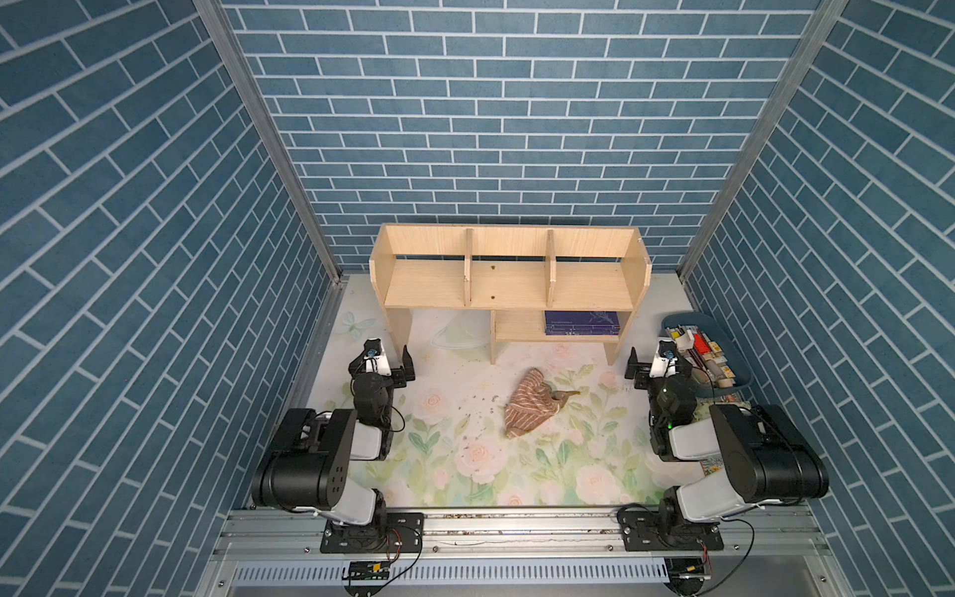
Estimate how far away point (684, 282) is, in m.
1.279
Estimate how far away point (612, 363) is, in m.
1.011
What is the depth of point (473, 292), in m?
0.852
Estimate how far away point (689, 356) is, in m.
1.003
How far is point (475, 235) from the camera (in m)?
0.832
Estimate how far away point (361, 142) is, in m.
0.917
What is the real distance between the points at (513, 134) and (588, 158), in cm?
21.3
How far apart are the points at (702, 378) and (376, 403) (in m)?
0.808
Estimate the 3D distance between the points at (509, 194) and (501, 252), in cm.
25.7
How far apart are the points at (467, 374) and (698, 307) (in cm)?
79.5
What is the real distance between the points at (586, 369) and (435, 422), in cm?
42.3
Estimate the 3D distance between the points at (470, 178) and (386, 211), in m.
0.276
